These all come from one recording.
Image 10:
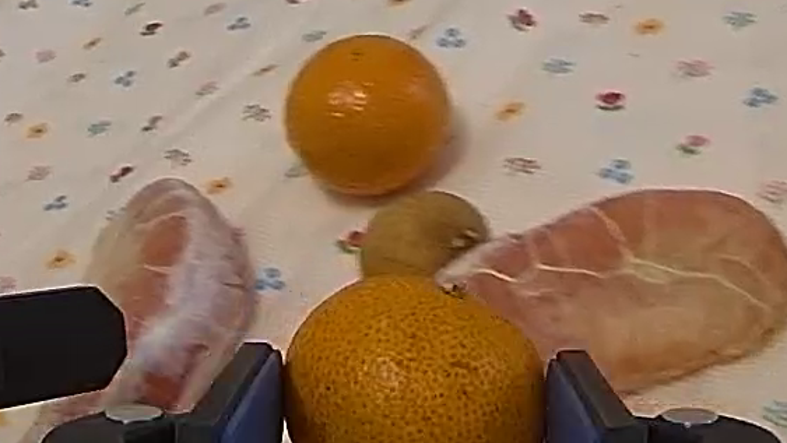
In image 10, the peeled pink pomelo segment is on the right.
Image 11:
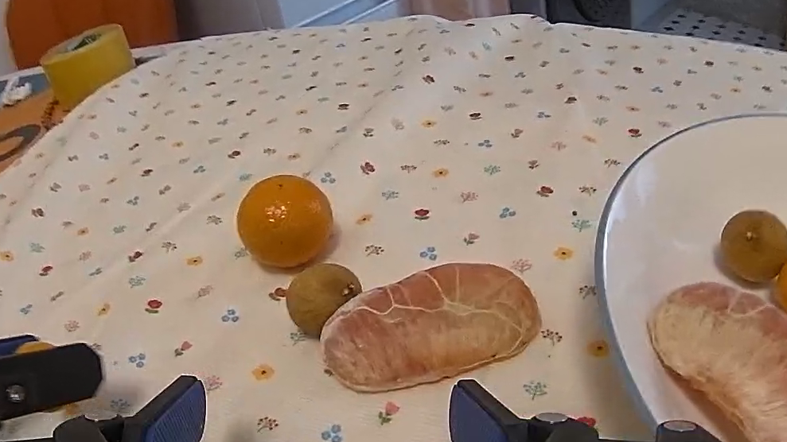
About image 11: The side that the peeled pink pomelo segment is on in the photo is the right.
